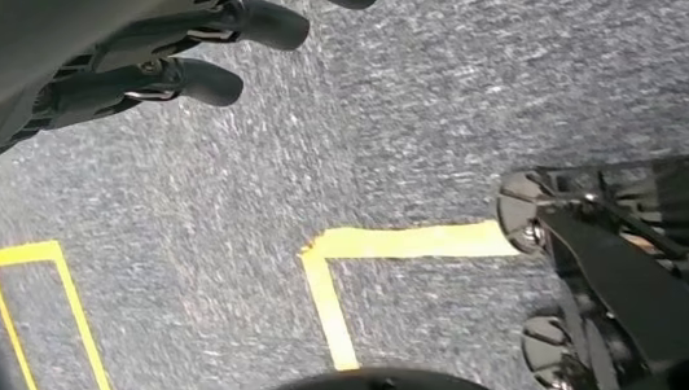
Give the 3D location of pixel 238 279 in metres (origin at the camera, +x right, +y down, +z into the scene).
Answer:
(-0.169, 0.132, 0.883)

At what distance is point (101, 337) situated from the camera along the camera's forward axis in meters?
1.16

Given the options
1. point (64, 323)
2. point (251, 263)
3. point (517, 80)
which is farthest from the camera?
point (64, 323)

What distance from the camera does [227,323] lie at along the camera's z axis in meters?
0.93

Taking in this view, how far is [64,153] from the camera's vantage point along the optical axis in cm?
102.0

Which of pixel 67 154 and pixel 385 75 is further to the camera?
pixel 67 154

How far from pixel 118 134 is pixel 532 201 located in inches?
26.41

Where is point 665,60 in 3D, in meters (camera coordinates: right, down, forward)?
(0.282, -0.120, 0.512)

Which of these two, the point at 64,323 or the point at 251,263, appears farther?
the point at 64,323

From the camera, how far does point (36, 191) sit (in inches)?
43.75

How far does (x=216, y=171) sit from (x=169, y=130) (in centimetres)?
10.9

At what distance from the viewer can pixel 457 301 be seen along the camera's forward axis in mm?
702

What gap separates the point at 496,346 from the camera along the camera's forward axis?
2.286ft

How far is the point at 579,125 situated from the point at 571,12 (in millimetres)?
109

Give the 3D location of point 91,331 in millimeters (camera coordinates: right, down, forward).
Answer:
(-543, 291, 1170)

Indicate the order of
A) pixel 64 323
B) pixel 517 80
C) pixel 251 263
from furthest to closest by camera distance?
1. pixel 64 323
2. pixel 251 263
3. pixel 517 80

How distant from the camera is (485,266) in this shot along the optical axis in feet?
2.20

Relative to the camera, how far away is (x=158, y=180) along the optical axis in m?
0.91

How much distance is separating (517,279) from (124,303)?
757 millimetres

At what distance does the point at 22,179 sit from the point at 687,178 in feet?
3.79

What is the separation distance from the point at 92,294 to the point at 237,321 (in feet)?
1.30

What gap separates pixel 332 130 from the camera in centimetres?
70.7

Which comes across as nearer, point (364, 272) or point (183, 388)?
point (364, 272)
